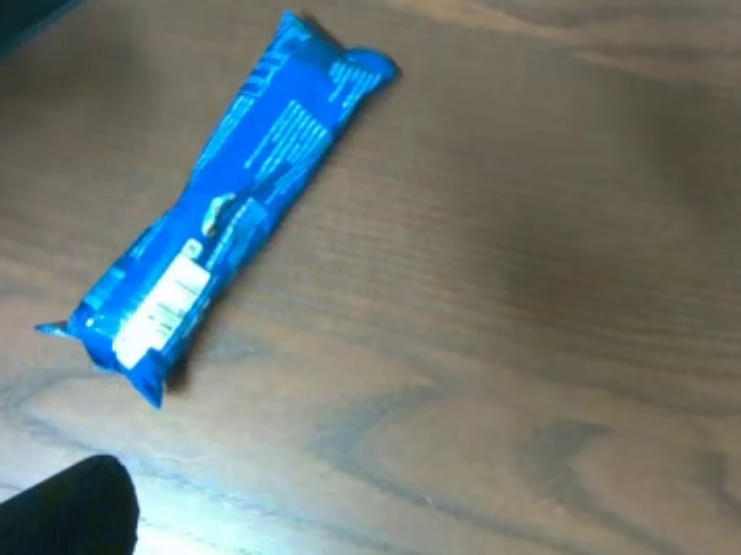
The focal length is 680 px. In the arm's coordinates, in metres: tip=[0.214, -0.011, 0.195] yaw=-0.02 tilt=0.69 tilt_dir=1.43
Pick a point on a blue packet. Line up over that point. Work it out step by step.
Blue packet: pixel (136, 316)
Going straight down, the gripper lands at: (402, 463)
Error right in the image ≈ -0.108 m
Error up in the image ≈ 0.057 m
Image right, in the arm's axes = (cos(yaw), sin(yaw)) = (cos(-0.02), sin(-0.02)) = (1.000, -0.020)
Image up, in the arm's axes = (-sin(yaw), cos(yaw)) = (0.020, 1.000)
Move = error right × image right + error up × image up = -0.108 × (1.000, -0.020) + 0.057 × (0.020, 1.000) = (-0.107, 0.059) m
Target = tip + move = (0.214, -0.011) + (-0.107, 0.059) = (0.107, 0.048) m
Distance to move = √((-0.107)² + 0.059²) = 0.122 m
Lined up before the move (within 0.02 m)? 0.122 ≥ 0.02, so no
